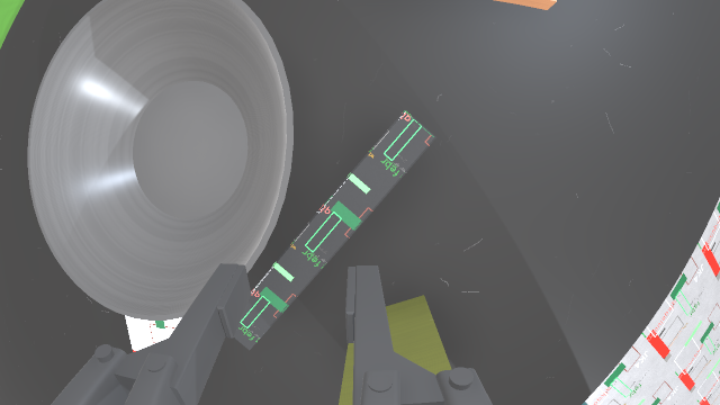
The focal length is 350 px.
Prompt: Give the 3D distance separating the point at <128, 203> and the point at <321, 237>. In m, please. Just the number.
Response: 0.148

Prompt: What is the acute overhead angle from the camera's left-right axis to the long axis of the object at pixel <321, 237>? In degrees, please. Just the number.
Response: 49

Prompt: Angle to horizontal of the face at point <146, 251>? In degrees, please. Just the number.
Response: 52

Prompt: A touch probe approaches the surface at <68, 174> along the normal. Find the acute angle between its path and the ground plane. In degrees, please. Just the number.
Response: 31

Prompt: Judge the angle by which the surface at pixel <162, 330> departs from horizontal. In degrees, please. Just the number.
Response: 0

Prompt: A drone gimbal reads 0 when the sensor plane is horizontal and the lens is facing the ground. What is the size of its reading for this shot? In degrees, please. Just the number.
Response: 6

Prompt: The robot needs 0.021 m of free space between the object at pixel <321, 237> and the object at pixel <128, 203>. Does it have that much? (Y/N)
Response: N

